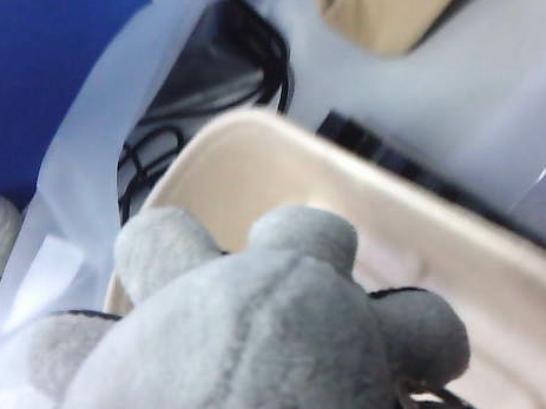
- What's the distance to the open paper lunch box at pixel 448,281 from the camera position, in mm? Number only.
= 169
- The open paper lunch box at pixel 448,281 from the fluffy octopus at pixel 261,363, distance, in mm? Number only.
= 112
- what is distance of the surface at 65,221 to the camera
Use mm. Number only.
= 353
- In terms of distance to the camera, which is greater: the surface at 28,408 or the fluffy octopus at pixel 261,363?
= surface at 28,408
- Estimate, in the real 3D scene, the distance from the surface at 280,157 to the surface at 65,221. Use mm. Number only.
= 200
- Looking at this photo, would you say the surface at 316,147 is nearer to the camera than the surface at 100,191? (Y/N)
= Y.
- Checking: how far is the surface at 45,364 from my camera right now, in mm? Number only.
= 110
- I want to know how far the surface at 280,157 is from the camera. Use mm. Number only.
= 208
